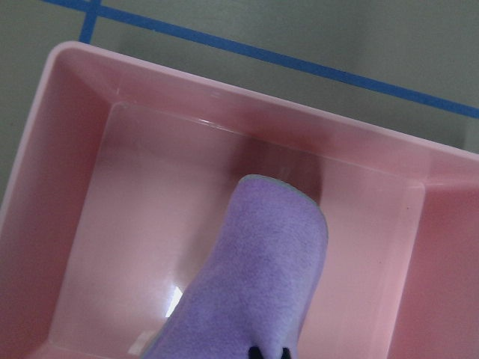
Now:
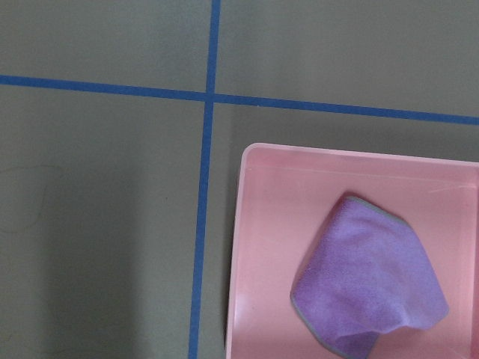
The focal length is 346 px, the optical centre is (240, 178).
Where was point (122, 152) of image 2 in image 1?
out of view
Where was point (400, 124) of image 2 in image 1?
[337, 87]
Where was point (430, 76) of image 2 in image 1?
[391, 33]
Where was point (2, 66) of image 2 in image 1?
out of view
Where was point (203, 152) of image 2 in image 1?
hidden
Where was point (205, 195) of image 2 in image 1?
hidden
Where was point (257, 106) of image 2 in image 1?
[153, 30]
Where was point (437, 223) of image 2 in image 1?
[362, 223]
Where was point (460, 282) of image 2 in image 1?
[379, 306]
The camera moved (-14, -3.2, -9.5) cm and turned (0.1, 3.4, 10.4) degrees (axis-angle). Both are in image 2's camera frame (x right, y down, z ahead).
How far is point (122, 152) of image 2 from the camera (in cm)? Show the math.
In image 1: out of view, so can't triangulate
Depth by eye ≈ 38.2 cm
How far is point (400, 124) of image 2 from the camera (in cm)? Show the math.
In image 1: (337, 87)
Lens distortion: small
With the camera's turn undone = (337, 87) rotated by (-0.1, -3.4, -10.4) degrees = (298, 75)
Parallax in x = 298 - 400 = -102 px
Pixels from centre = 298 - 240 = 58 px
Depth = (focal length × move right - pixels from centre × move ahead) / parallax = (346 × (-14) - 58 × (-9.5)) / (-102) = (-4844 - (-551)) / (-102) = -4293 / (-102) = 42.1 cm
